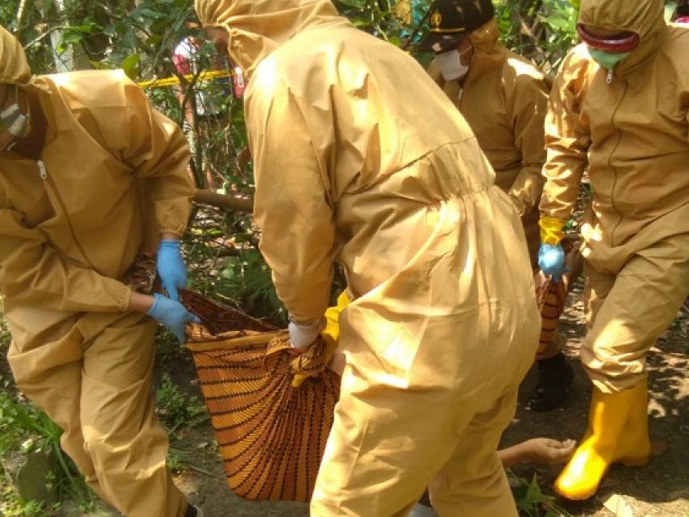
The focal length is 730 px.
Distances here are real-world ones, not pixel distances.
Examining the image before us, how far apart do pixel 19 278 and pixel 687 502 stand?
269 centimetres

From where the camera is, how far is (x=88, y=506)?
326 centimetres

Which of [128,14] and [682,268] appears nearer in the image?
[682,268]

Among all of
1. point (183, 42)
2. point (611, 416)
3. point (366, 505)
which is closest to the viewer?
point (366, 505)

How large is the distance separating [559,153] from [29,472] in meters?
2.71

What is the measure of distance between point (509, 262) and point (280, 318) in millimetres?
2276

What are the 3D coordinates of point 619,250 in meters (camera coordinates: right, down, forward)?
(1.10, -0.03, 2.91)

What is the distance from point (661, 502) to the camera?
9.64 ft

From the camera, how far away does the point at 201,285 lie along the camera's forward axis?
13.7 ft

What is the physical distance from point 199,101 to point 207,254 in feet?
2.86

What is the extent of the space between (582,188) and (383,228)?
4524mm

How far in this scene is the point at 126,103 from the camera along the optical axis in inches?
102

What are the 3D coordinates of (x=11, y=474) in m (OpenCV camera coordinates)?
(-1.49, 0.97, 3.29)

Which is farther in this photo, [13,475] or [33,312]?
[13,475]

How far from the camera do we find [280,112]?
5.80ft

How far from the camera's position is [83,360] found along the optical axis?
106 inches

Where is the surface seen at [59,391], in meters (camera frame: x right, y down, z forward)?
(-1.03, 0.48, 2.64)

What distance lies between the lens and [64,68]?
4139 mm

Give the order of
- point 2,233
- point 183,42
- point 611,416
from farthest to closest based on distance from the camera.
point 183,42
point 611,416
point 2,233

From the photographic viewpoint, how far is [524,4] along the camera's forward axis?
5012 millimetres

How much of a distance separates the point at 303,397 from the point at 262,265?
159cm

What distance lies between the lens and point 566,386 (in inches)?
145

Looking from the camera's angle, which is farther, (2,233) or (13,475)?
(13,475)
